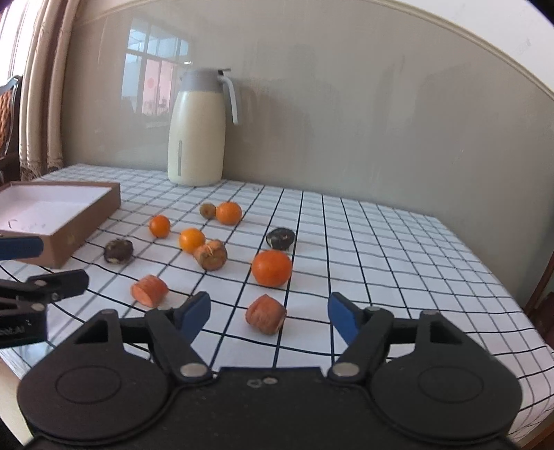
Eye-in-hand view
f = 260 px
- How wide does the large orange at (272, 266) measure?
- 43 mm wide.
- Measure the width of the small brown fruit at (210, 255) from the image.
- Close to 35 mm.
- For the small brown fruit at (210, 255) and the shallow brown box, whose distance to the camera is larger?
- My answer is the shallow brown box.
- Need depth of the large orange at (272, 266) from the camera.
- About 265 mm.
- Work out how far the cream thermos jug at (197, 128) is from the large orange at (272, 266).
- Best guess: 391 mm.
